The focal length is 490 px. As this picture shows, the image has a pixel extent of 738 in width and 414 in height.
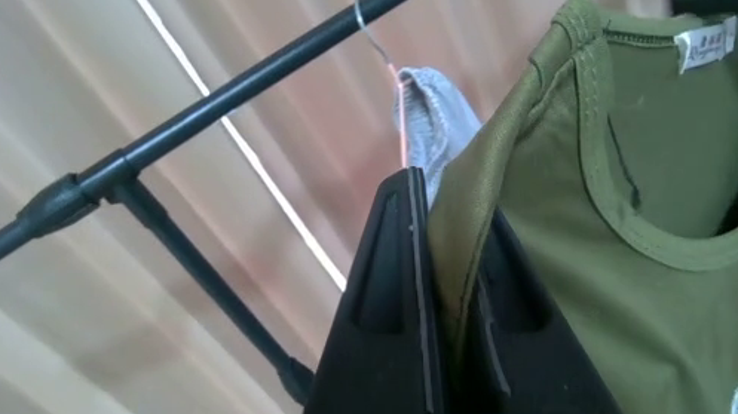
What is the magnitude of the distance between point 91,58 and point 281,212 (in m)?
0.286

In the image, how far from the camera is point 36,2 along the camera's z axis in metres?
0.503

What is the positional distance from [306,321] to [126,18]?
0.479 meters

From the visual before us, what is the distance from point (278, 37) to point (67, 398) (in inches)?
22.17

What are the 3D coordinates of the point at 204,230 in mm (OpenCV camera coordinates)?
(-218, 32, 652)

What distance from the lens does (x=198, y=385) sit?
2.423ft

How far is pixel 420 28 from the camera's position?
645 millimetres

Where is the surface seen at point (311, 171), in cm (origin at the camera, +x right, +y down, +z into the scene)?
(-7.9, -4.9, 67.2)

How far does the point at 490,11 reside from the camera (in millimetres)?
672

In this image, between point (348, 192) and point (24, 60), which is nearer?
point (24, 60)

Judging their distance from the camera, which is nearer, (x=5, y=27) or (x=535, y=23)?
(x=5, y=27)

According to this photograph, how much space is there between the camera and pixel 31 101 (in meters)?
0.533

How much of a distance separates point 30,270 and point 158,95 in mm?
265

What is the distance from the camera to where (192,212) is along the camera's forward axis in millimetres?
637

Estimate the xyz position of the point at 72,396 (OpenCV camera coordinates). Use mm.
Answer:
(-405, 261, 672)

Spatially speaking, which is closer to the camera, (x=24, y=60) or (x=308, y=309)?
(x=24, y=60)

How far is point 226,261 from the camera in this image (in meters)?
0.680

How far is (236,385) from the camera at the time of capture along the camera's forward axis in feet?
2.506

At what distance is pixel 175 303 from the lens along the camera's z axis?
0.677m

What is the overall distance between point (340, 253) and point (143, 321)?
0.290m

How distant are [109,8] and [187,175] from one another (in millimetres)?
203
